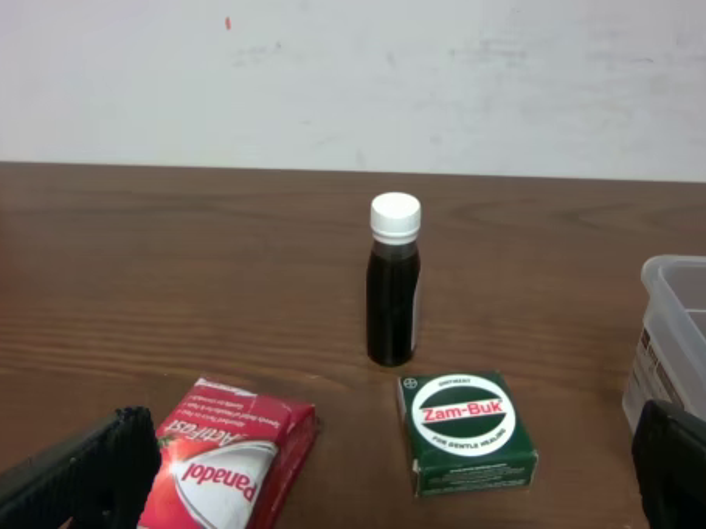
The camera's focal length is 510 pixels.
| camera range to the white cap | 11 in |
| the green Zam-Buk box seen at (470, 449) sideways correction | Right 2 in |
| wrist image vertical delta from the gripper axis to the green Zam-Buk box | Down 5 in |
